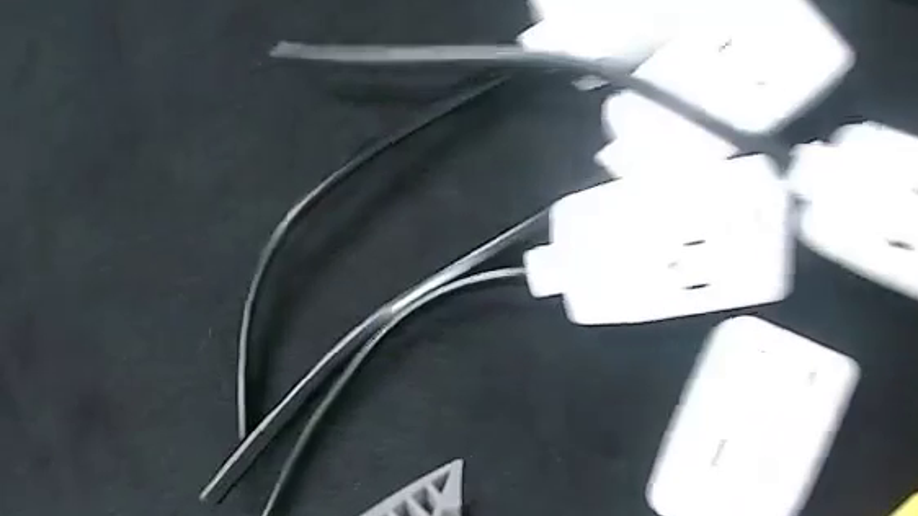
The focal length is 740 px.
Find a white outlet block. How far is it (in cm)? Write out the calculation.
Position in the image: (752, 430)
Opposite edges: (671, 416), (816, 481)
Size in pixels = sqrt((816 - 671)**2 + (481 - 416)**2) = 159 px
True size ~ 3.8 cm
Distance = focal length * true size / size in pixels = 740 * 3.8 / 159 = 17.7 cm
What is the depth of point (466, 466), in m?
0.19
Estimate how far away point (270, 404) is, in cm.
19.5
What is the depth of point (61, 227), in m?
0.20
